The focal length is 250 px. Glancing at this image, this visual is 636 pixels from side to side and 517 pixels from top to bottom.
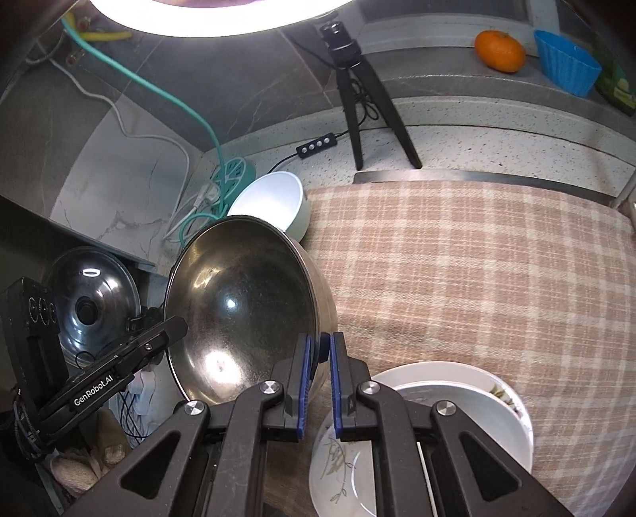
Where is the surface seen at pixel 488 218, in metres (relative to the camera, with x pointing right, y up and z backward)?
(0.170, 0.058, -0.201)

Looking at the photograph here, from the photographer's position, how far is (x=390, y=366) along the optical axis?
20.8cm

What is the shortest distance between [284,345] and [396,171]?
264 mm

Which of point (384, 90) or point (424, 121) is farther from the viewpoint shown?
point (424, 121)

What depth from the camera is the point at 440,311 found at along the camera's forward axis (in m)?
0.200

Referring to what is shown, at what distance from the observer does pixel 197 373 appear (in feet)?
0.552

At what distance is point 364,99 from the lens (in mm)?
257

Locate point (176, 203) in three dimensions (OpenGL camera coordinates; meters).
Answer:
(-0.323, 0.165, -0.469)

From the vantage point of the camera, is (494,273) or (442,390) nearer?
(442,390)

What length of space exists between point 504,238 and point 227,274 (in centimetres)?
25.3

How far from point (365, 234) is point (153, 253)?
17.49 inches

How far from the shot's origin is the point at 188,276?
7.08 inches

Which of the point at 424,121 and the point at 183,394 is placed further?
the point at 424,121

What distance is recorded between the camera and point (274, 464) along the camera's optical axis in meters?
0.229

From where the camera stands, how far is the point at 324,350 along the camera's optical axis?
11.8cm

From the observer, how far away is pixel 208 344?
17.9 centimetres

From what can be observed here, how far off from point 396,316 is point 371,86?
0.235 meters
